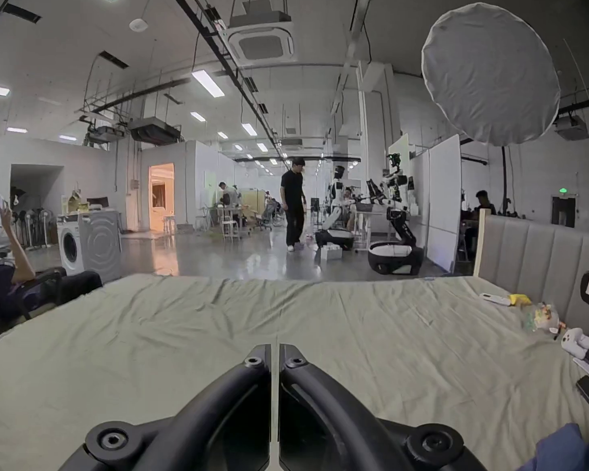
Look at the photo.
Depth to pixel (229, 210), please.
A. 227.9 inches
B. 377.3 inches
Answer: A
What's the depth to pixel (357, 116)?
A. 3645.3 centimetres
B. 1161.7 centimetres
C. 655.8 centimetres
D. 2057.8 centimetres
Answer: C
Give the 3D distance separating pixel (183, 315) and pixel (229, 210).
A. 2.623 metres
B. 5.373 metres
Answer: B
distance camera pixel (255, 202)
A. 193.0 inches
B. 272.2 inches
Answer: B
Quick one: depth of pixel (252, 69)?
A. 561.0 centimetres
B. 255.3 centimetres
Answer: A
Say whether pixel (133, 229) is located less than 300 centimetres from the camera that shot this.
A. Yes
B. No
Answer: B
